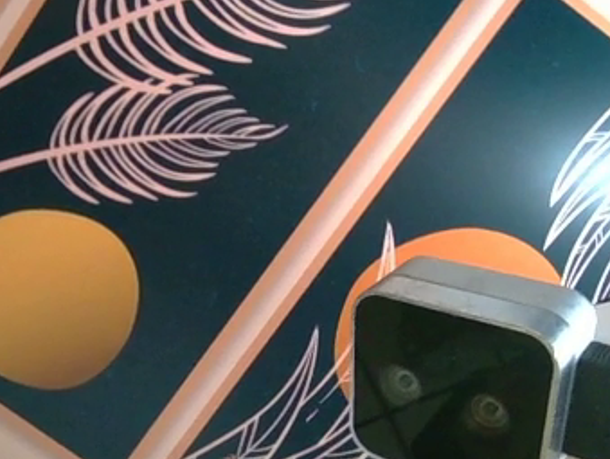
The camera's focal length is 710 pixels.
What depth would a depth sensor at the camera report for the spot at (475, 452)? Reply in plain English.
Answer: It's roughly 14.6 cm from the lens.
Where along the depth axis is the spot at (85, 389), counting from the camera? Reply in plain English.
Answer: Looks like 66.8 cm.
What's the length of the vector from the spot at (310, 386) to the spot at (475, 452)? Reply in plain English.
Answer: About 55.7 cm, straight-line.
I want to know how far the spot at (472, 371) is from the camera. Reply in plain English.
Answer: 14.1 cm.
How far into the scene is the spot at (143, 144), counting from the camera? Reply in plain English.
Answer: Approximately 65.8 cm.
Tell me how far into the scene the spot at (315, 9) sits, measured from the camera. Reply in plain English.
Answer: Somewhere near 66.6 cm.
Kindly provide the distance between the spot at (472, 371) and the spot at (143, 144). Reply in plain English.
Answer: Estimated: 55.9 cm.
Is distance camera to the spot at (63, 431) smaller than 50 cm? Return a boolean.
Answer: False
